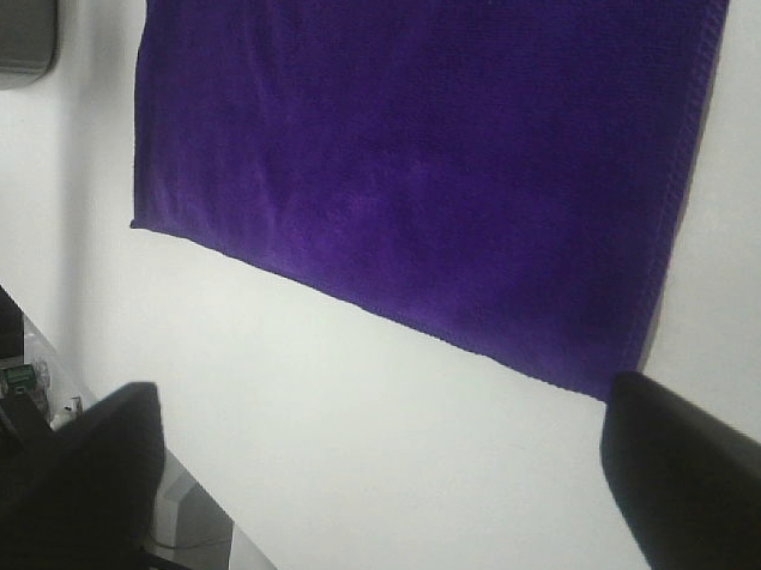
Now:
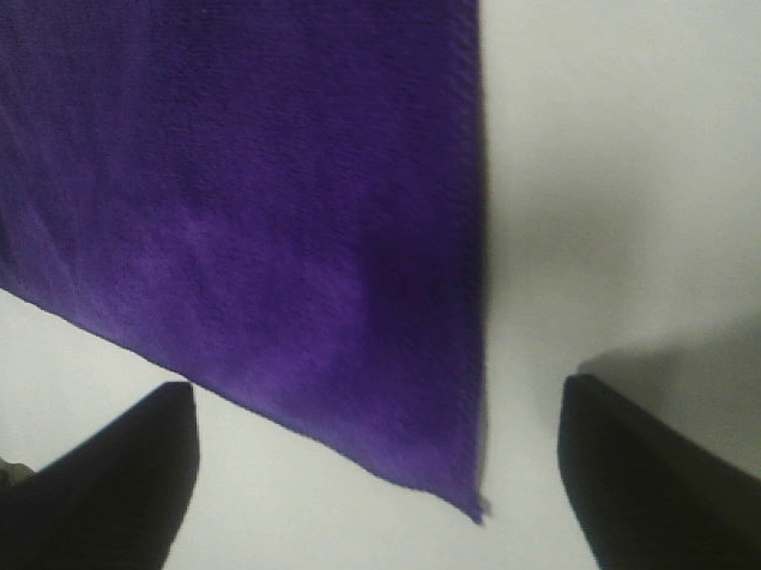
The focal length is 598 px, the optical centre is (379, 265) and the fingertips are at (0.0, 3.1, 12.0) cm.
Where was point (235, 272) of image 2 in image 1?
[443, 206]
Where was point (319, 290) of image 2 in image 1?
[525, 215]
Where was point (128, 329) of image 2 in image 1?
[315, 265]
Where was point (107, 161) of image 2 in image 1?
[349, 119]
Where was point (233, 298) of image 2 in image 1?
[433, 229]
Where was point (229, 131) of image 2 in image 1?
[478, 90]
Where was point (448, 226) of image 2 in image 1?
[667, 155]
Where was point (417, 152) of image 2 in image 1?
[653, 99]
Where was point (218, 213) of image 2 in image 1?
[445, 157]
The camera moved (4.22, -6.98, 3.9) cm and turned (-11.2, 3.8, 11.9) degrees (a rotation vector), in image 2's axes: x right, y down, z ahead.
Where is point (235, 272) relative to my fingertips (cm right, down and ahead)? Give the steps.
Same point in image 1: (443, 206)
Lens distortion: small
Corrected for the turn = (443, 206) rotated by (11.2, -3.8, -11.9) degrees = (379, 77)
Shift in y = 77 - 272 = -195 px
Pixels from centre = 77 - 265 = -188 px
Depth = (focal length * move down - pixels from centre * move ahead) / shift = (598 * (-6.98) - (-188) * 3.9) / (-195) = (-4174.04 - (-733.2)) / (-195) = -3440.84 / (-195) = 17.6 cm
Right of the camera = (x - centre x) * depth / focal length = (235 - 379) * 17.6 / 598 = -4.2 cm
Down from the camera = (y - centre y) * depth / focal length = (272 - 265) * 17.6 / 598 = 0.2 cm
Offset = (right, down, depth) - fingertips = (-4.2, 0.2, 17.6) - (0.0, 3.1, 12.0) = (-4.2, -2.9, 5.6) cm
Between the fingers? no
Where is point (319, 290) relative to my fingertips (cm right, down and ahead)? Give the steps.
Same point in image 1: (525, 215)
Lens distortion: small
Corrected for the turn = (525, 215) rotated by (11.2, -3.8, -11.9) degrees = (463, 70)
Shift in y = 70 - 290 = -220 px
Pixels from centre = 70 - 265 = -195 px
Depth = (focal length * move down - pixels from centre * move ahead) / shift = (598 * (-6.98) - (-195) * 3.9) / (-220) = (-4174.04 - (-760.5)) / (-220) = -3413.54 / (-220) = 15.5 cm
Right of the camera = (x - centre x) * depth / focal length = (319 - 379) * 15.5 / 598 = -1.6 cm
Down from the camera = (y - centre y) * depth / focal length = (290 - 265) * 15.5 / 598 = 0.6 cm
Offset = (right, down, depth) - fingertips = (-1.6, 0.6, 15.5) - (0.0, 3.1, 12.0) = (-1.6, -2.5, 3.5) cm
Between the fingers? no
